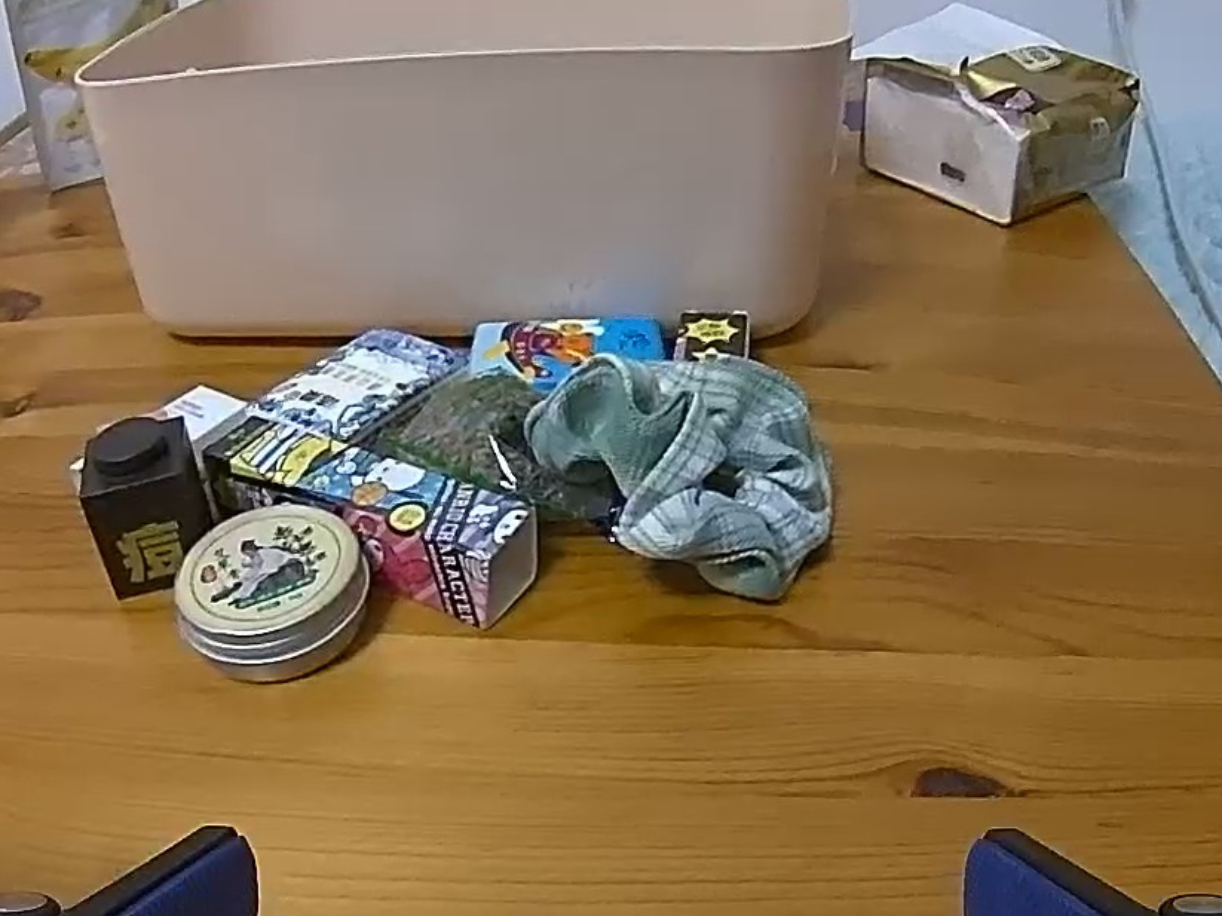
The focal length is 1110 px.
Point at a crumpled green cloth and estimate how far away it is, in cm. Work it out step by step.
Pixel: (704, 468)
Opposite edges: (553, 393), (833, 520)
Span in pixels = √((833 − 553)² + (520 − 393)²) = 307 px
True span ≈ 8.6 cm
Distance = focal length × true span ÷ span in pixels = 1110 × 8.6 ÷ 307 = 31.1 cm
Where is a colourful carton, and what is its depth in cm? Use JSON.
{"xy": [400, 512], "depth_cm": 30.2}
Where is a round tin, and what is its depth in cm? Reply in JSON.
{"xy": [273, 590], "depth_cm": 28.2}
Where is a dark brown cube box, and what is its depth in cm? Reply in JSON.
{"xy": [137, 508], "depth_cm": 29.5}
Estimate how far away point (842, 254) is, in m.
0.477
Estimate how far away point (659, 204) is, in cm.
36.3
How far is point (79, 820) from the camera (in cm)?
25.0
